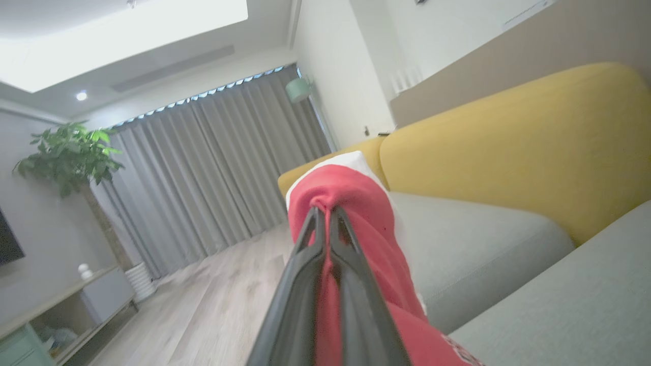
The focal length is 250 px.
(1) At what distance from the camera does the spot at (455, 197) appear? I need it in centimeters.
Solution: 107
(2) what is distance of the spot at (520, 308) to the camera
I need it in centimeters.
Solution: 38
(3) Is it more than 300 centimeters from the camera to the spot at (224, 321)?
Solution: Nope
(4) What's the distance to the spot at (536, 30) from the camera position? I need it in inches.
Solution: 32
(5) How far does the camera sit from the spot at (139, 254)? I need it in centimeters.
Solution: 313
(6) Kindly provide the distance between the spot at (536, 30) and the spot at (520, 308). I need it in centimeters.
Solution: 95
